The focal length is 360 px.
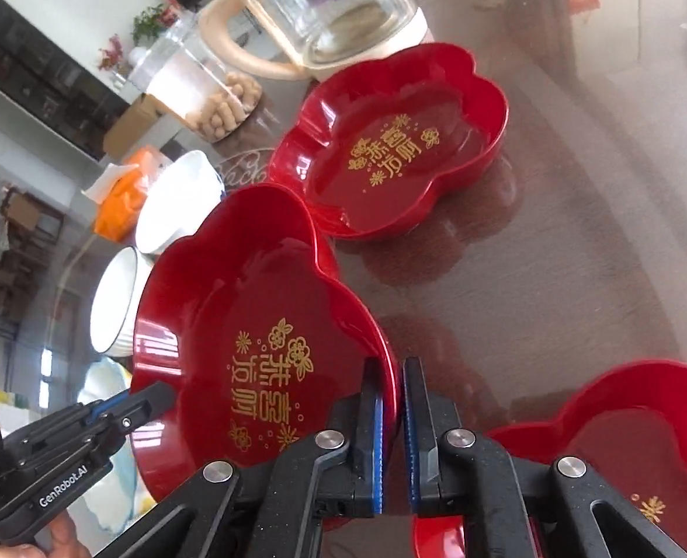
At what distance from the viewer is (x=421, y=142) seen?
24.7 cm

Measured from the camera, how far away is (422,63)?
0.799ft

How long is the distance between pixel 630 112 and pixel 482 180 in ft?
0.42

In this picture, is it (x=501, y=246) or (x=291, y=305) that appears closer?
(x=291, y=305)

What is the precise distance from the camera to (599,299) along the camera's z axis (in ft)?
0.51

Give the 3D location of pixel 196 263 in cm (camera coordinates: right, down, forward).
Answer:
(-8.3, -0.8, 19.2)

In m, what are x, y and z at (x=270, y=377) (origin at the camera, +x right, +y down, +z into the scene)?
(-0.035, 0.045, 0.161)

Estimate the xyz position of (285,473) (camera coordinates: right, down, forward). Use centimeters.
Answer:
(-1.3, 4.1, 6.9)

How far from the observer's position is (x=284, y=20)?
11.46 inches

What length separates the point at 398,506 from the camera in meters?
0.17

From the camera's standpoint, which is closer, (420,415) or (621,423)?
(420,415)

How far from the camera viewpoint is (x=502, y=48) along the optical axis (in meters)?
0.25

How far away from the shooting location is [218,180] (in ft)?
1.07

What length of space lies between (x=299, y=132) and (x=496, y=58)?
0.605 feet

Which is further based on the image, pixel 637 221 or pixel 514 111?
pixel 514 111

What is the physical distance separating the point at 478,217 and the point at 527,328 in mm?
77

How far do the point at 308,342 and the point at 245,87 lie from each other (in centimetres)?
37.8

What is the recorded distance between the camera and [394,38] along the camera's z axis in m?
0.29

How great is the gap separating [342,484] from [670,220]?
8.46 inches

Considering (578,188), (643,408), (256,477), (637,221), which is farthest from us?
(578,188)

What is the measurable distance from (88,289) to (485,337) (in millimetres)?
650

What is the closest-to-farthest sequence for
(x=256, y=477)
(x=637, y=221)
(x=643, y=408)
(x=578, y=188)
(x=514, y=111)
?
(x=256, y=477) < (x=643, y=408) < (x=637, y=221) < (x=578, y=188) < (x=514, y=111)

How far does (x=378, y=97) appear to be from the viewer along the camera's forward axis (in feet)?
0.91
